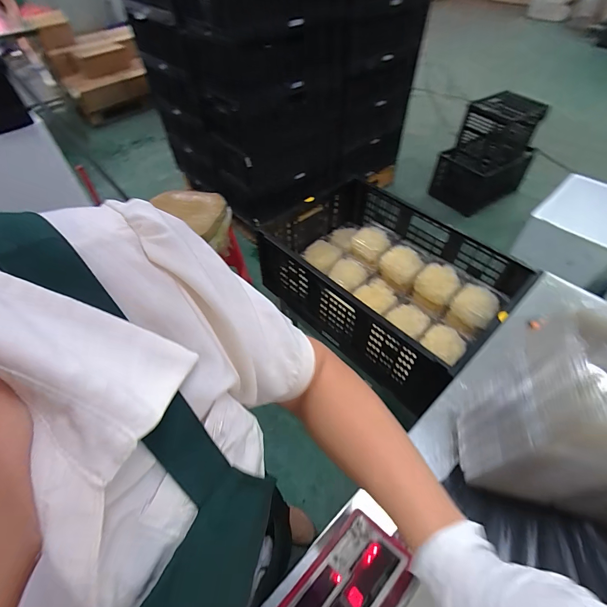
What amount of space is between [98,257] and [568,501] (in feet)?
1.877

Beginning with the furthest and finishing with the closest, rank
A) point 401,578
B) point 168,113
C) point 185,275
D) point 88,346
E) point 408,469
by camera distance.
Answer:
point 168,113
point 401,578
point 408,469
point 185,275
point 88,346

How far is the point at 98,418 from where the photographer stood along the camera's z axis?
15.1 cm

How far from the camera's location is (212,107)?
1483 mm

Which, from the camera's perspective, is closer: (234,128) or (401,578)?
(401,578)

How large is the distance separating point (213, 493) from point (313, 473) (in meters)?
1.093

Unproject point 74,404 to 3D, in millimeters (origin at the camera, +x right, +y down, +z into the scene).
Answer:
(-100, 44, 147)

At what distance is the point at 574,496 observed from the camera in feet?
1.336

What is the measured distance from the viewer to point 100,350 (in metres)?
0.172

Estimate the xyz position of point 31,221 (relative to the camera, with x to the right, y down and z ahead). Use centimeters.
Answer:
(-15.0, -4.5, 18.6)

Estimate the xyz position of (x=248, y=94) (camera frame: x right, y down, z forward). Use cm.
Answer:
(-22.9, -86.6, 139.1)

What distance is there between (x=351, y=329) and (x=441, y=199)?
1.849 m

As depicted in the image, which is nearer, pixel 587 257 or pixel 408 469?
pixel 408 469

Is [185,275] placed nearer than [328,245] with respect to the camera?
Yes

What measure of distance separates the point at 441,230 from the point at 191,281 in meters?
0.848

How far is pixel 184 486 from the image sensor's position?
217 millimetres

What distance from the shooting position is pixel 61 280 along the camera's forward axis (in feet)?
0.572

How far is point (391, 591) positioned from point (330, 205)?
92.5 centimetres

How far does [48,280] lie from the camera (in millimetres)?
171

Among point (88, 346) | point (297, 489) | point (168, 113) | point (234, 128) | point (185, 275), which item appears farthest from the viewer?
point (168, 113)

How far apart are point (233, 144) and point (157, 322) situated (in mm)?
1568

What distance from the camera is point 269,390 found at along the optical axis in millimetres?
302

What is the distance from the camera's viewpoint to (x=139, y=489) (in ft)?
0.636
